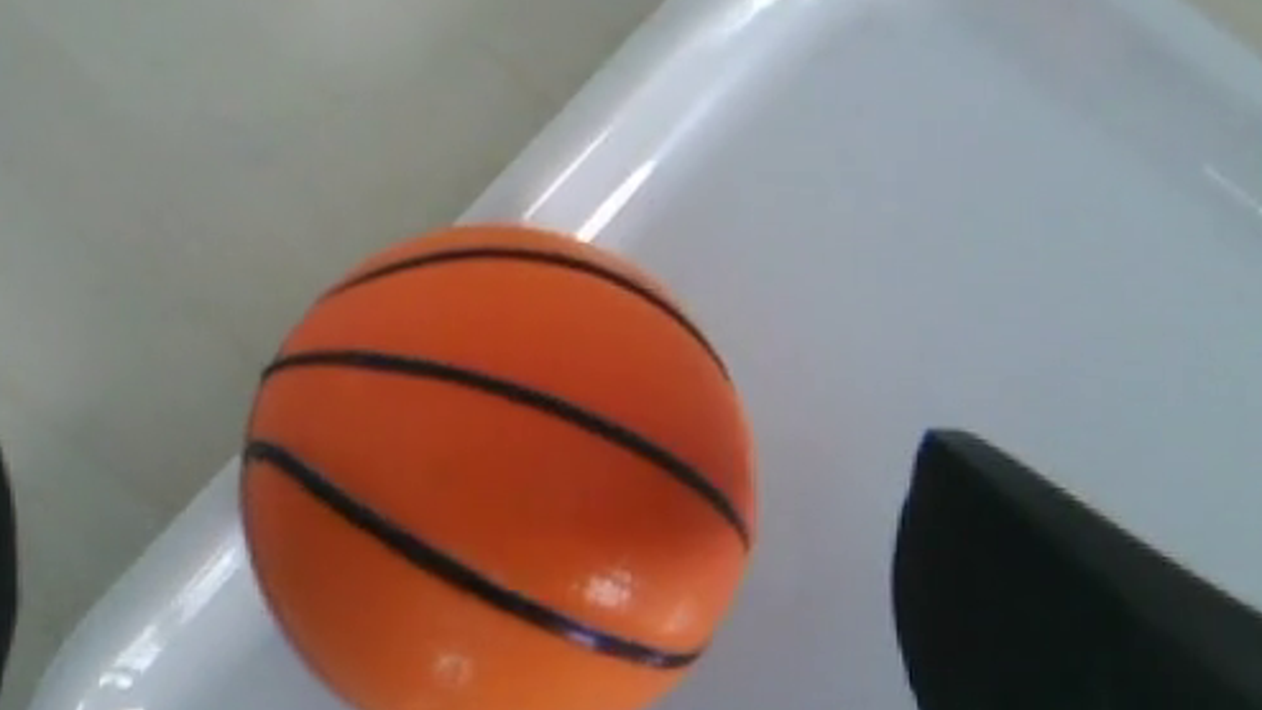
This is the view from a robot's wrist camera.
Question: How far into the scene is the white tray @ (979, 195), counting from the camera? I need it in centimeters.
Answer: Somewhere near 18.9 cm.

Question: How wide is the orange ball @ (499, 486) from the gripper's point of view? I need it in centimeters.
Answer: Roughly 5.4 cm.

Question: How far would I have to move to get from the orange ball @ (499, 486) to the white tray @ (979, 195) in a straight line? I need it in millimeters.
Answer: I'd say 103 mm.

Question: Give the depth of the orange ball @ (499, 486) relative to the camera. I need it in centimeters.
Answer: Roughly 12.2 cm from the viewpoint.

